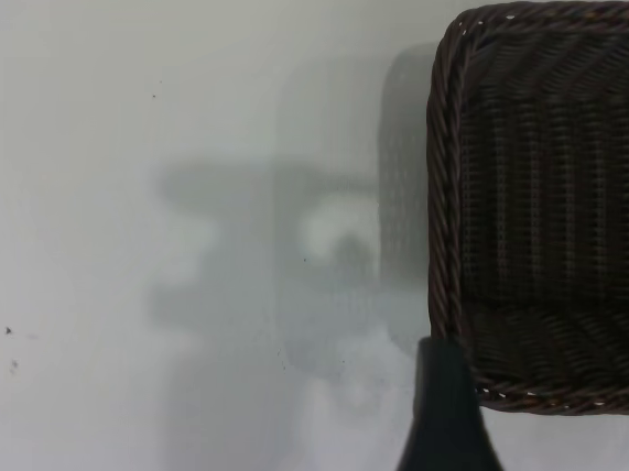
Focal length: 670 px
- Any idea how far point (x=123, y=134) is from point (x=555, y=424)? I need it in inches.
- about 12.8 inches
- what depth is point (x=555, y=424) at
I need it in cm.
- about 43.0 centimetres
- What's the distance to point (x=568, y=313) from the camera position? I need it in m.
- about 0.407 metres
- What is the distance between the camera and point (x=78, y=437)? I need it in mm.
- about 412 millimetres
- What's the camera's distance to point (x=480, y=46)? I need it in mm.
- about 334 millimetres
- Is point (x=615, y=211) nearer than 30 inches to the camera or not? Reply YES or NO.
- YES
